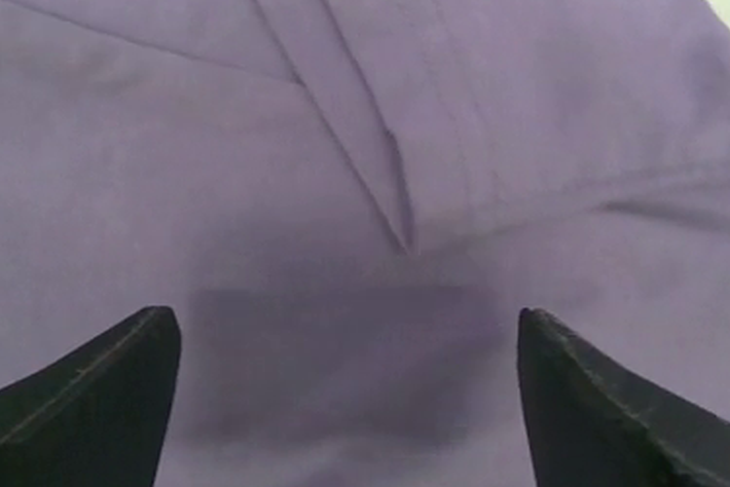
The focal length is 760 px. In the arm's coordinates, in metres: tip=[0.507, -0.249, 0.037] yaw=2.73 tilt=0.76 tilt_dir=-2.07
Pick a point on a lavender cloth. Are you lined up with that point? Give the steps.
Lavender cloth: pixel (292, 36)
Spot straight below the gripper: (340, 303)
Offset right in the image ≈ -0.010 m
Offset up in the image ≈ 0.058 m
Image right, in the arm's axes = (cos(yaw), sin(yaw)) = (cos(2.73), sin(2.73)) = (-0.916, 0.400)
Image up, in the arm's axes = (-sin(yaw), cos(yaw)) = (-0.400, -0.916)
Move = offset right × image right + offset up × image up = -0.010 × (-0.916, 0.400) + 0.058 × (-0.400, -0.916) = (-0.014, -0.057) m
Goal = tip + move = (0.507, -0.249) + (-0.014, -0.057) = (0.493, -0.306) m
Length of the move = √((-0.014)² + (-0.057)²) = 0.059 m
Lined up (within 0.02 m)? 0.059 ≥ 0.02, so no
